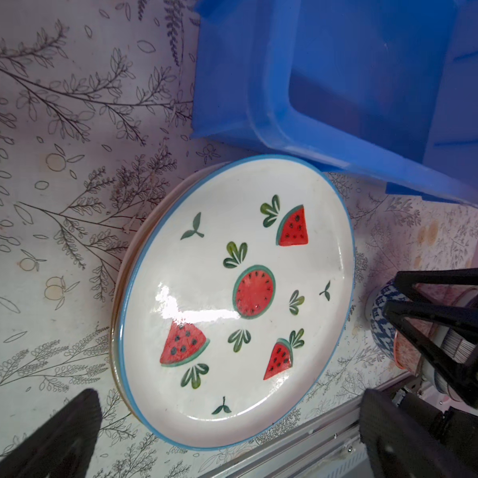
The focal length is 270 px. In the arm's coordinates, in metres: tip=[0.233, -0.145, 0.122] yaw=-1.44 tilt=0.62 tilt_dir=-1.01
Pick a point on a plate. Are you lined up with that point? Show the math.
Plate: at (233, 304)
Spot straight below the gripper: (154, 315)
Error right in the image ≈ 0.058 m
Error up in the image ≈ -0.008 m (measured in the arm's xy plane; from this camera angle, the point appears above the landing spot)
Image right, in the arm's axes = (cos(yaw), sin(yaw)) = (cos(-1.44), sin(-1.44)) = (0.130, -0.991)
Image up, in the arm's axes = (-sin(yaw), cos(yaw)) = (0.991, 0.130)
Move = error right × image right + error up × image up = 0.058 × (0.130, -0.991) + (-0.008) × (0.991, 0.130) = (0.000, -0.059) m
New position = tip + move = (0.233, -0.145) + (0.000, -0.059) = (0.233, -0.204) m
Length of the move = √(0.000² + (-0.059)²) = 0.059 m
Lined up (within 0.02 m)? 0.059 ≥ 0.02, so no
